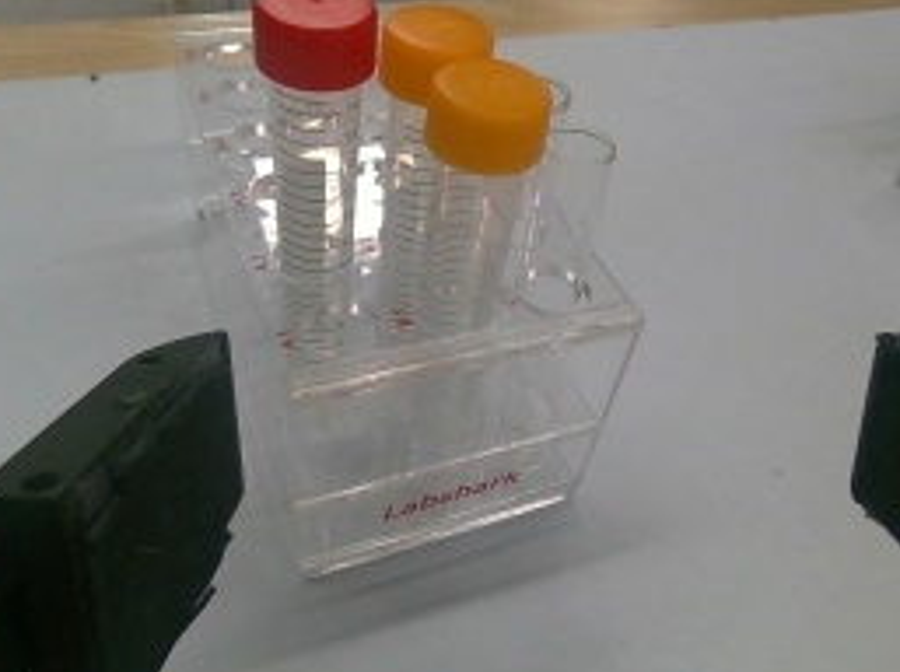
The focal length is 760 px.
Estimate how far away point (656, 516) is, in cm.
21.6
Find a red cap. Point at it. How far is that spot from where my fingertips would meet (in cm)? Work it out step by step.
Where the fingertips would meet: pixel (536, 374), depth: about 11.2 cm
Red cap: pixel (313, 8), depth: about 12.4 cm
Ahead = object depth - fingertip depth = 12.4 - 11.2 = 1.2 cm
Right of the fingertips: about -3.5 cm
Down from the fingertips: about -6.0 cm
Total distance = sqrt(ahead^2 + right^2 + down^2) = sqrt(1.2^2 + (-3.5)^2 + (-6.0)^2) = 7.0 cm
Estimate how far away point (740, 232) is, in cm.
31.7
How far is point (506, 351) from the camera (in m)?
0.156
